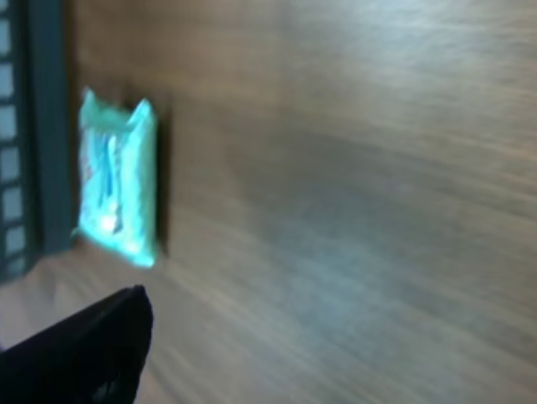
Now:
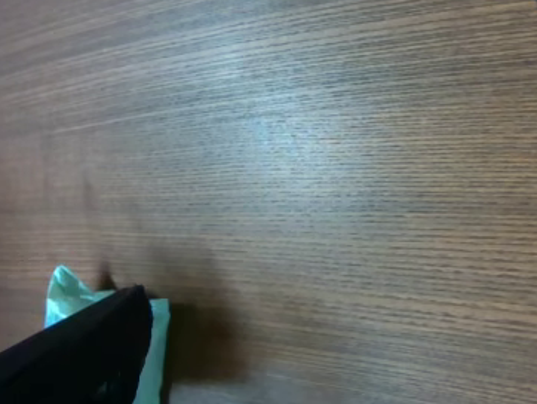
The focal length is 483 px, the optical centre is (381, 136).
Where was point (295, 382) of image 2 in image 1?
[498, 250]
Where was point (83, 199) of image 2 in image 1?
[282, 18]
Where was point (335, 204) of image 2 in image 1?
out of view
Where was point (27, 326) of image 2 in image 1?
[212, 138]
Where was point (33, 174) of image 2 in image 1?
out of view
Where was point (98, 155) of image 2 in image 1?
out of view
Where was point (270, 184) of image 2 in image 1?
[514, 24]
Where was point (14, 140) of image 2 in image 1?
out of view
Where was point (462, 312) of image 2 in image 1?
out of view
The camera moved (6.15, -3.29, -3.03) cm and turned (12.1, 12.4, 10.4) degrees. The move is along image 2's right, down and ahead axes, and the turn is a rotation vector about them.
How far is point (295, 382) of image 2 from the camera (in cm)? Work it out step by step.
In image 1: (498, 250)
Lens distortion: small
With the camera's turn undone = (498, 250) rotated by (-12.1, -12.4, -10.4) degrees = (424, 344)
Shift in x = 424 - 295 = 129 px
Pixels from centre = 424 - 381 = 43 px
Depth = (focal length · move right - pixels from centre · move ahead) / shift = (483 · 6.15 - 43 · (-3.03)) / 129 = (2970.45 - (-130.29)) / 129 = 3100.74 / 129 = 24.0 cm
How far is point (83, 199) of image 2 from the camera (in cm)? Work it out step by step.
In image 1: (282, 18)
Lens distortion: small
With the camera's turn undone = (282, 18) rotated by (-12.1, -12.4, -10.4) degrees = (159, 148)
Shift in x = 159 - 83 = 76 px
Pixels from centre = 159 - 381 = -222 px
Depth = (focal length · move right - pixels from centre · move ahead) / shift = (483 · 6.15 - (-222) · (-3.03)) / 76 = (2970.45 - 672.66) / 76 = 2297.79 / 76 = 30.2 cm
